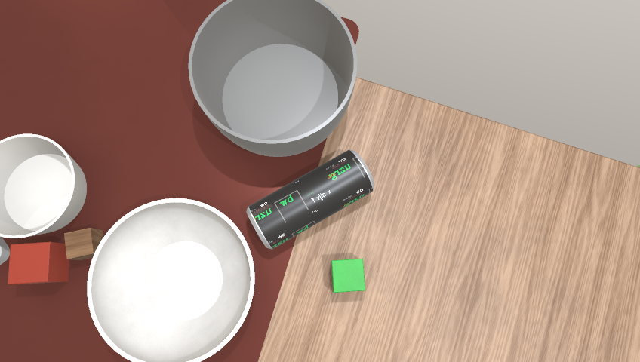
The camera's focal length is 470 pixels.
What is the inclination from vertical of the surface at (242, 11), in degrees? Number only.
2
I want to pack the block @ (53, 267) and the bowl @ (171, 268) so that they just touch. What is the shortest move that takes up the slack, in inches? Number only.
1.8
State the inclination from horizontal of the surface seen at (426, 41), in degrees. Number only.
90
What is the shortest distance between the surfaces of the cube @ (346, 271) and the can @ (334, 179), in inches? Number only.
1.6
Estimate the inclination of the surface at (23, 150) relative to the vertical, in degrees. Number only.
12
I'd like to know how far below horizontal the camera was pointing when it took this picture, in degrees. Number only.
79
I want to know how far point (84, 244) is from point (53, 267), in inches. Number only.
1.5
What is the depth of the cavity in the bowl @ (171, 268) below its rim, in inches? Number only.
1.8
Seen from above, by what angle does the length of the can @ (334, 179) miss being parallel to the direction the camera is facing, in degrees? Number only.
59
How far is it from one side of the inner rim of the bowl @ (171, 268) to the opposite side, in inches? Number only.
6.3
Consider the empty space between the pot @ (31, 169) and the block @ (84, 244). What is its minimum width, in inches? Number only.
0.5
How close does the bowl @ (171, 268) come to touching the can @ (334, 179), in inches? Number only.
0.5
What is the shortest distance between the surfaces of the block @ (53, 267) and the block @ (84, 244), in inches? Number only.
0.3
